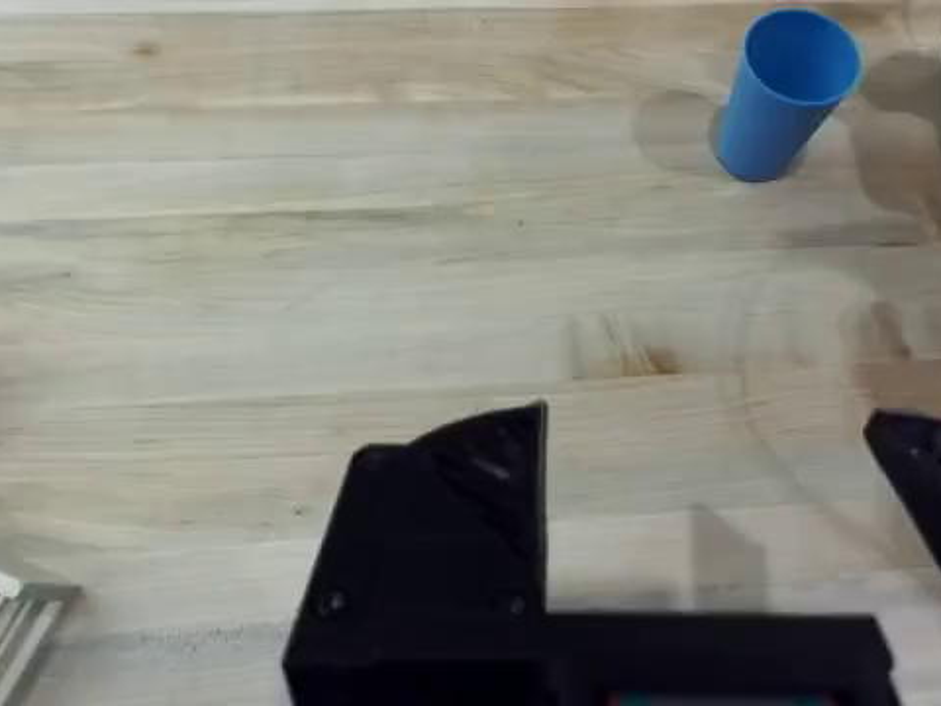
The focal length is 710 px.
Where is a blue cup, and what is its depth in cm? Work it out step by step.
Location: (798, 75)
Edges: (740, 63), (818, 126)
Apparent size = sqrt((818 - 740)**2 + (126 - 63)**2) = 100 px
True size ~ 6.6 cm
Distance = focal length * true size / apparent size = 710 * 6.6 / 100 = 46.9 cm
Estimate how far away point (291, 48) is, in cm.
55.9
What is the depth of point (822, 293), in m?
0.513
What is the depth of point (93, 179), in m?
0.513
